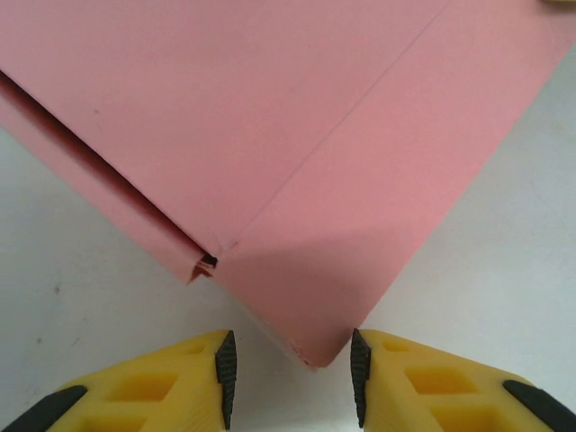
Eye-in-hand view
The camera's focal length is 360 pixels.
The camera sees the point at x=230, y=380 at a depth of nine centimetres.
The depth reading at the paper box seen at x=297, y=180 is nine centimetres.
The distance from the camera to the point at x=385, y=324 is twelve centimetres.
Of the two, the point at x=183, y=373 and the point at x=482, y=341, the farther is the point at x=482, y=341.
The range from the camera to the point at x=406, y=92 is nine centimetres.
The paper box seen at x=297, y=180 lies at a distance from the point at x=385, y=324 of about seven centimetres.
